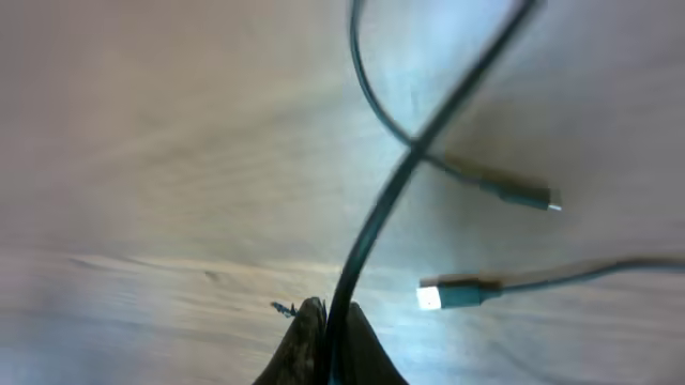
From the camera, how far is point (528,140)?
(a) 187 millimetres
(b) 129 millimetres
(c) 271 millimetres
(d) 394 millimetres
(a) 187 millimetres
Depth to point (466,260), please.
(a) 48 millimetres
(b) 217 millimetres
(c) 102 millimetres
(b) 217 millimetres
What's the z-distance of point (345,261) from the camera?
(a) 154 millimetres
(b) 245 millimetres
(c) 60 millimetres
(d) 96 millimetres
(b) 245 millimetres
What's the distance to point (132,224) from the camera position?
(a) 304 millimetres
(b) 630 millimetres
(c) 71 millimetres
(d) 146 millimetres
(a) 304 millimetres
Tell me the distance between point (132,224) and point (345,261).
(a) 125 millimetres
(b) 79 millimetres
(c) 196 millimetres
(d) 50 millimetres
(c) 196 millimetres
need distance point (528,140) to point (343,240)
(a) 181 millimetres
(b) 255 millimetres
(c) 360 millimetres
(d) 129 millimetres
(d) 129 millimetres
